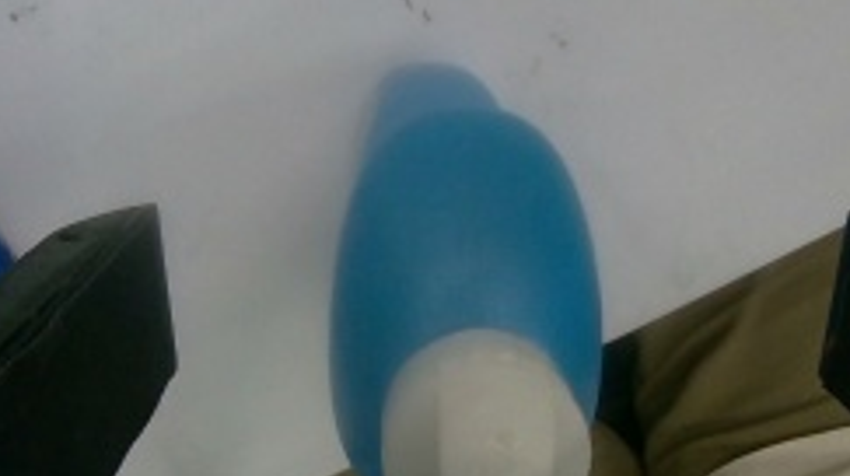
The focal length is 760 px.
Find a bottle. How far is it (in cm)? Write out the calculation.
Location: (466, 285)
Endpoints: (334, 330), (599, 330)
Size in pixels = 599 - 334 = 265 px
Actual size ≈ 4.9 cm
Distance = focal length · actual size / size in pixels = 760 · 4.9 / 265 = 14.1 cm
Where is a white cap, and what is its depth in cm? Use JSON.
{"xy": [484, 421], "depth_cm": 11.2}
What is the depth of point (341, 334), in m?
0.141
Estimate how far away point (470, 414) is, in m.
0.113
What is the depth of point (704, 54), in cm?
29.4
